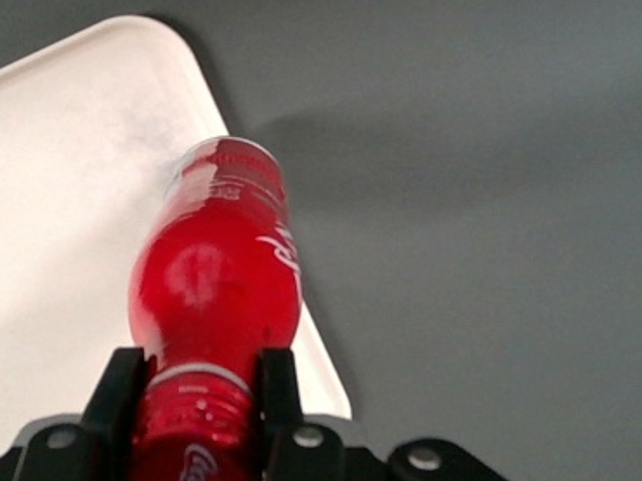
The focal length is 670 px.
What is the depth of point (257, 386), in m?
0.141
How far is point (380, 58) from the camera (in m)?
0.331
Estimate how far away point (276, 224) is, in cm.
20.6
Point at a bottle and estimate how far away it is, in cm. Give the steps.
Position in the image: (217, 273)
Endpoints: (135, 340), (291, 343)
Size in the image = sqrt((291 - 135)^2 + (343 - 340)^2) = 156 px
Actual size ≈ 4.1 cm
Distance = focal length * actual size / size in the image = 670 * 4.1 / 156 = 17.6 cm
